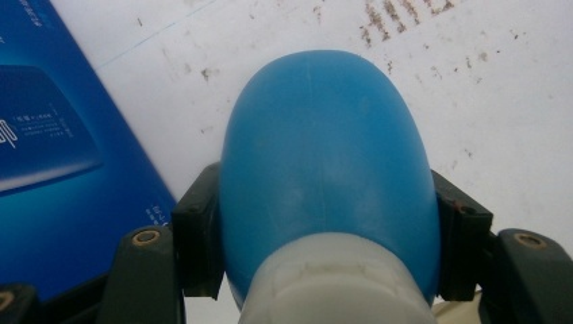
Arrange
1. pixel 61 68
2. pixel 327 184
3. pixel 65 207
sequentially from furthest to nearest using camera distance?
pixel 61 68
pixel 65 207
pixel 327 184

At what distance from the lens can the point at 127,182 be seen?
20.1 centimetres

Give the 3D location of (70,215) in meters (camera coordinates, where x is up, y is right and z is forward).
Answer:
(-0.028, -0.116, 0.156)

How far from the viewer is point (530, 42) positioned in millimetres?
196

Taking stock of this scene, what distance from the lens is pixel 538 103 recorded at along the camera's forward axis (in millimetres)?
206

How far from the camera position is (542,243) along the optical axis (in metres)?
0.067

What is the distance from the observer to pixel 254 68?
21.0 cm

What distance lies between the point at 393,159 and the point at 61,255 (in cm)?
16.2

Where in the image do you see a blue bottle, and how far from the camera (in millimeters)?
(327, 177), 75 millimeters

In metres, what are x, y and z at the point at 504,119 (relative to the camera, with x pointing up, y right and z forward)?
(0.031, 0.157, 0.210)

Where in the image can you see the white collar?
(334, 280)

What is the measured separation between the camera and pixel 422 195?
0.079 meters

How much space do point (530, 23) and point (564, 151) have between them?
0.317ft

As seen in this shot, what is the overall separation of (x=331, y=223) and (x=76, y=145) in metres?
0.173

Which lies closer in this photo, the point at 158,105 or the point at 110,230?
the point at 110,230

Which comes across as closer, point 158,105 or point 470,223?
point 470,223

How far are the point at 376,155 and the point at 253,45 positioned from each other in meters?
0.158

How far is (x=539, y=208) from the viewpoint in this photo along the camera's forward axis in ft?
0.742

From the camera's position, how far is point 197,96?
0.713ft
